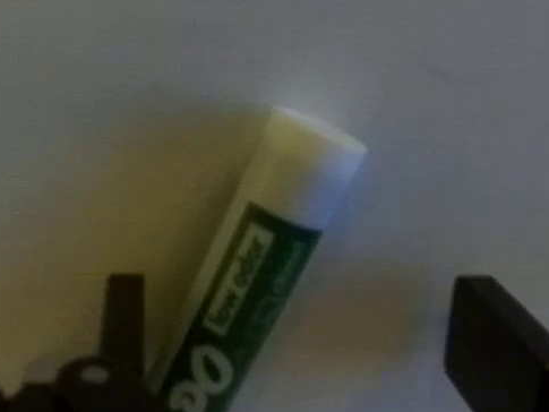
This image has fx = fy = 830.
Is the surface at (149,17) more distant from the camera than 3 inches?

Yep

Distance of the surface at (525,156) from the lens in inches?

6.7

What's the camera depth reading for the surface at (220,249) in inches?

6.0

